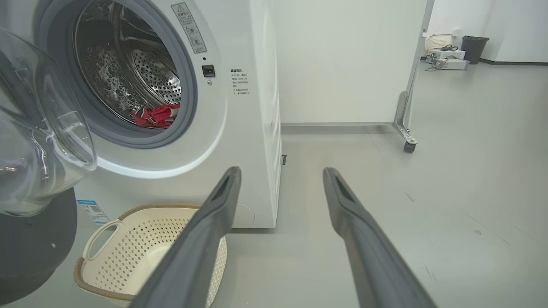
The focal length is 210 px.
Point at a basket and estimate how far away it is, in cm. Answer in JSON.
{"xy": [113, 273], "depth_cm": 48.4}
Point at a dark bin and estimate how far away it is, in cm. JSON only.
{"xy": [474, 43], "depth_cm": 293.0}
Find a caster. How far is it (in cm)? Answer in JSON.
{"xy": [409, 146], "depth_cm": 97.0}
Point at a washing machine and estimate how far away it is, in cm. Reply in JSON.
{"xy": [149, 54], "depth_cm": 73.3}
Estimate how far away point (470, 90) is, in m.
1.812
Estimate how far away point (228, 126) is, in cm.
43.1
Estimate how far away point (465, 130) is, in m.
1.145
